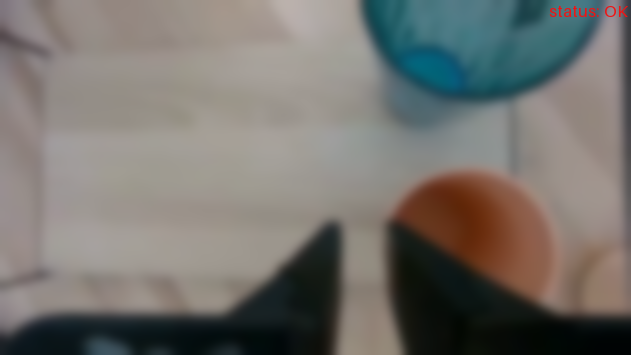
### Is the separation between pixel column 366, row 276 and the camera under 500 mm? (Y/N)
Y

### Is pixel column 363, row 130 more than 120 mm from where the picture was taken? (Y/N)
Y

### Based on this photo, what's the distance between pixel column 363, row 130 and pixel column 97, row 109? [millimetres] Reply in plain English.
My estimate is 235 mm.

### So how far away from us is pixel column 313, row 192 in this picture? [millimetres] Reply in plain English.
Depth: 307 mm.

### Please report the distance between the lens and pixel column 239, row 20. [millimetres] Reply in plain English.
The camera is 365 mm from pixel column 239, row 20.

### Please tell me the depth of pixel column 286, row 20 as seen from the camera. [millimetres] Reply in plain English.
Maybe 358 mm.

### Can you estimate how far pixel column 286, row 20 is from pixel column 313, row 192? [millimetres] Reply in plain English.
Approximately 173 mm.

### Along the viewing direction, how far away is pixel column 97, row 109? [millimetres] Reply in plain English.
335 mm or so.

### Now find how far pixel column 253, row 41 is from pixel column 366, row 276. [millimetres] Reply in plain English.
It comes to 241 mm.

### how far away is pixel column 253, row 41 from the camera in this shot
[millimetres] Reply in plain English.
Estimated at 363 mm.

